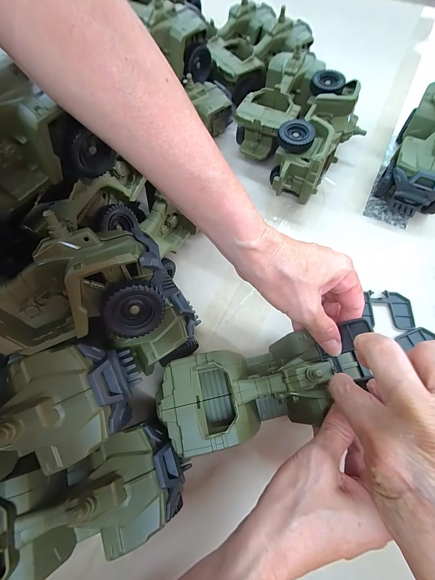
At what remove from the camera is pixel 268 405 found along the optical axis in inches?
10.15

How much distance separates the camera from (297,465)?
0.168 meters

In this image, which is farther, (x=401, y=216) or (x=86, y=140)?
(x=401, y=216)

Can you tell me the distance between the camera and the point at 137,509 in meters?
0.196

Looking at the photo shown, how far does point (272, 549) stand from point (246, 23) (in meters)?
0.668

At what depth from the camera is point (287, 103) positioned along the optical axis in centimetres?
35.9

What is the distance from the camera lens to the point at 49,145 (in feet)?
0.607

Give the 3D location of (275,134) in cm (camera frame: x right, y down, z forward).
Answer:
(7.7, -20.9, 34.6)

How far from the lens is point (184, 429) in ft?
0.700

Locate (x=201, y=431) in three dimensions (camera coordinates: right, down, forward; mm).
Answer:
(-13, 116, 212)

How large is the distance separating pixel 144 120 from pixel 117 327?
5.22 inches

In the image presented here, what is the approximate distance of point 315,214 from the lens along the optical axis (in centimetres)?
36.5

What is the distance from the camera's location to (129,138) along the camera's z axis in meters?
0.147

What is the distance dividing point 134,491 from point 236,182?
239 mm

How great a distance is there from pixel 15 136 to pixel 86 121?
0.251 feet

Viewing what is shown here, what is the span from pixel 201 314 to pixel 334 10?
2.355 ft

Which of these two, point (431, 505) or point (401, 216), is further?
point (401, 216)

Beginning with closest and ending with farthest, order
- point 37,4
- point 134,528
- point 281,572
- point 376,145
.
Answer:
point 37,4 < point 281,572 < point 134,528 < point 376,145

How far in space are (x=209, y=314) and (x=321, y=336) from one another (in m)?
0.146

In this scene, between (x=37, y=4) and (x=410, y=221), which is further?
(x=410, y=221)

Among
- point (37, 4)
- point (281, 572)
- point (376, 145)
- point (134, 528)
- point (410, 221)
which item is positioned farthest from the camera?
point (376, 145)

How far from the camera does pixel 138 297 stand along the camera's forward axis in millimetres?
184

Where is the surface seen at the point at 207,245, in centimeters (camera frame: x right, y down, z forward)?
(-1.4, -6.1, 35.6)
